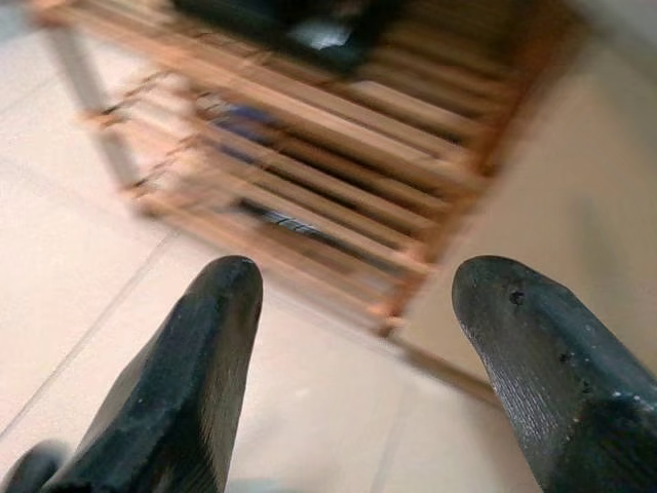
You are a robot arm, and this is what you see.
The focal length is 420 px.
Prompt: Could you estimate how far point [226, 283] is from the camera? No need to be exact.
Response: 8 cm

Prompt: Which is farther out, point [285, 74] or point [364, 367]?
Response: Point [364, 367]

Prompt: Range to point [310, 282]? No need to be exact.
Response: 83 cm

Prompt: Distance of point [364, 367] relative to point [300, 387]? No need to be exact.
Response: 12 cm

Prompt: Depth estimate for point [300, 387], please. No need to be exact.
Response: 73 cm

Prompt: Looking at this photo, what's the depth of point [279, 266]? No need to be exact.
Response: 84 cm

